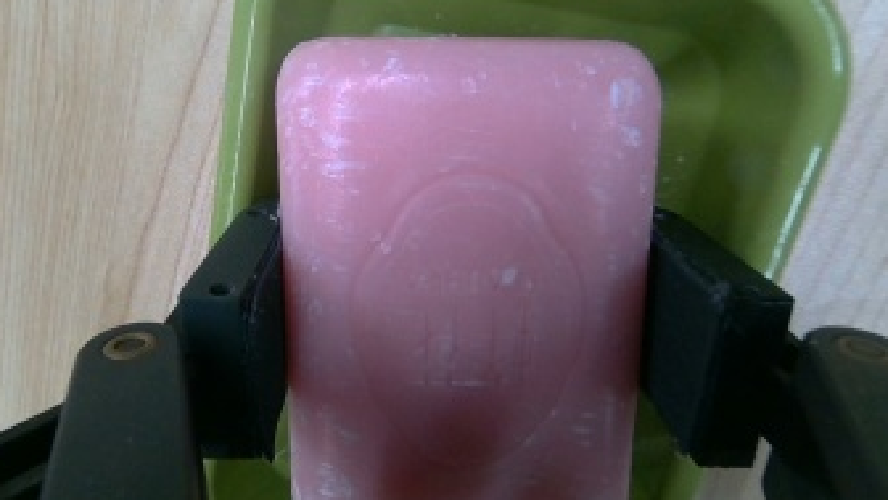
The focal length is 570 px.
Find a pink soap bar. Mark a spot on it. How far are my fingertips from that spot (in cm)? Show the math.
Where the fingertips would meet: at (448, 265), depth ~ 11.2 cm
Pink soap bar: at (469, 146), depth ~ 7.6 cm
Ahead = object depth - fingertip depth = 7.6 - 11.2 = -3.6 cm
Right of the fingertips ~ -0.1 cm
Down from the fingertips ~ -1.8 cm
Straight-line distance = sqrt(ahead**2 + right**2 + down**2) = sqrt((-3.6)**2 + (-0.1)**2 + (-1.8)**2) = 4.0 cm
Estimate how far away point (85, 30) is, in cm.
13.1
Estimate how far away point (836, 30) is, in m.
0.08
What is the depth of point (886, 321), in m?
0.12
